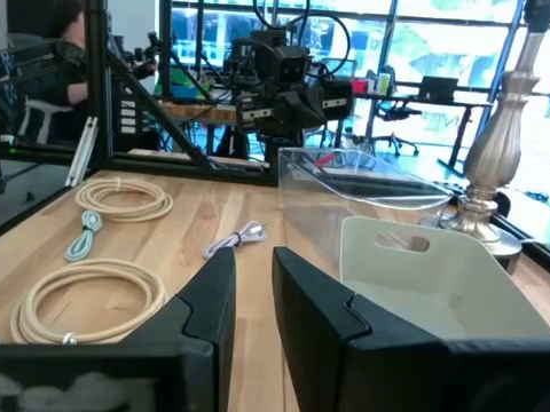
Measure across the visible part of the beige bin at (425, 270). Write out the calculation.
True size ≈ 17.3 cm
Opposite edges: (341, 268), (525, 297)
Size in the image = √((525 − 341)² + (297 − 268)²) = 186 px
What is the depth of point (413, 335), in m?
0.06
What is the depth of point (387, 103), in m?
4.18
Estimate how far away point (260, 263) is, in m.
0.46
